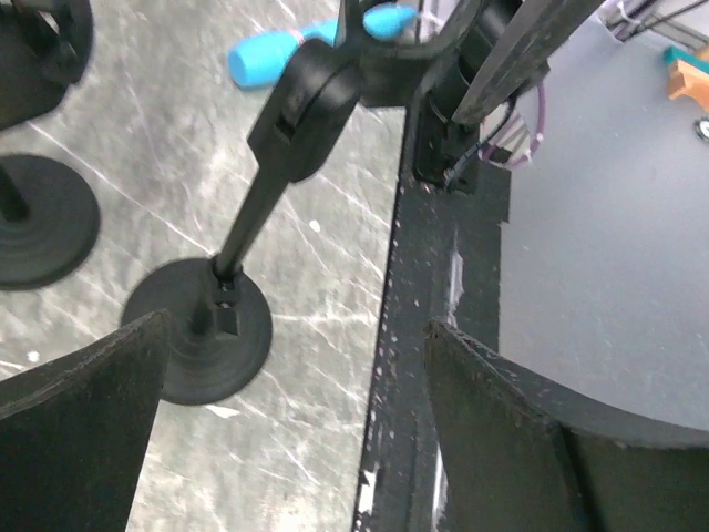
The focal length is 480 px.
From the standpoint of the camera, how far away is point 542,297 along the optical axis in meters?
0.494

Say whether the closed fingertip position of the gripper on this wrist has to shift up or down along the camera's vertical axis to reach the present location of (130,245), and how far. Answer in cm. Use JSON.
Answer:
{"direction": "up", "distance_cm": 3.5}

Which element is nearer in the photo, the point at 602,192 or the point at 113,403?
the point at 113,403

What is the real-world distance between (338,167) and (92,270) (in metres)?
0.238

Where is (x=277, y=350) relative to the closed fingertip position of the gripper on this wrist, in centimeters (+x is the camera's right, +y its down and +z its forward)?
(-4.5, 5.0, 23.7)

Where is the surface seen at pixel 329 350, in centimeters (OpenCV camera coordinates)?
(-2.2, 7.1, 40.1)

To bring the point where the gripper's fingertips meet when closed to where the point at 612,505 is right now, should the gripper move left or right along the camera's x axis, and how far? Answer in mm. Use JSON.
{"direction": "right", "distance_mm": 49}

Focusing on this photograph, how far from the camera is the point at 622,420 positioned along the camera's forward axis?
7.5cm

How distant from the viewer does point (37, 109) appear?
131 mm

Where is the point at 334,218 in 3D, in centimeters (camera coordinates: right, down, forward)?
(-2.0, -4.4, 44.4)

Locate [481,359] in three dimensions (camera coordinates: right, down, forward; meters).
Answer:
(0.027, 0.020, 0.107)

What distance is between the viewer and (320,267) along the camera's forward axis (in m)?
0.423

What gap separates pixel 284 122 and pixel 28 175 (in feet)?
1.040

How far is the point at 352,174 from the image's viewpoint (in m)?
0.468

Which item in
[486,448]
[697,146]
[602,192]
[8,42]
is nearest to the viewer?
[486,448]

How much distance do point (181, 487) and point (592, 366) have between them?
0.395m

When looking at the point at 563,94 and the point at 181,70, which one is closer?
the point at 181,70

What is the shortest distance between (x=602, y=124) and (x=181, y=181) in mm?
519

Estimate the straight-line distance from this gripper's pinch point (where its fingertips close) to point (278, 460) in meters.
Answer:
0.250

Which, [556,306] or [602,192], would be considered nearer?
[556,306]

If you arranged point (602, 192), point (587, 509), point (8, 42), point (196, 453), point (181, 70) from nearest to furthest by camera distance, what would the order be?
point (587, 509)
point (8, 42)
point (196, 453)
point (181, 70)
point (602, 192)

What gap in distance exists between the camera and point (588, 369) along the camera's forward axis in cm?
48.6

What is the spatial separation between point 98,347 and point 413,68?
108 millimetres

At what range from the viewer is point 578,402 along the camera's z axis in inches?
3.39

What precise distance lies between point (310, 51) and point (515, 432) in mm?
98

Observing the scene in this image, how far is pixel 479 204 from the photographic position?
0.507 metres

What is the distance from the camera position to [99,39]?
0.419 metres
